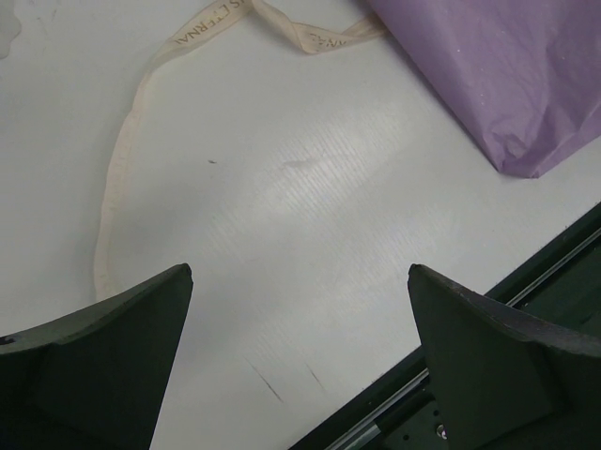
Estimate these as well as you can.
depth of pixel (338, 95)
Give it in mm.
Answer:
345 mm.
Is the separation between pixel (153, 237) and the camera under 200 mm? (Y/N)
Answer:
N.
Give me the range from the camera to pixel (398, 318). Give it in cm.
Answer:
37.3 cm.
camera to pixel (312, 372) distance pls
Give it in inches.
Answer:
14.3 in.
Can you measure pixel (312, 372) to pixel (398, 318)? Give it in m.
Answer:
0.102 m.
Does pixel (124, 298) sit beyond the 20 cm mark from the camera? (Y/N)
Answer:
N.
